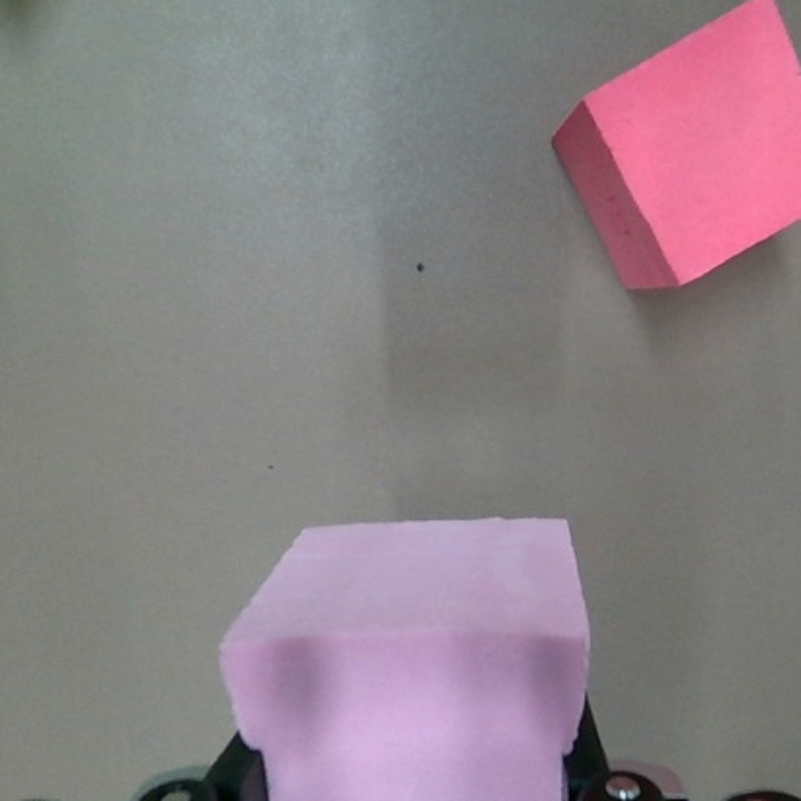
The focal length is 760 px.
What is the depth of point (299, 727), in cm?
12.4
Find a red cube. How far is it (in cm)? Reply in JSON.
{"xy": [702, 143], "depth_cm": 21.4}
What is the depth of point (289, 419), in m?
0.28
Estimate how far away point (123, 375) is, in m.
0.27
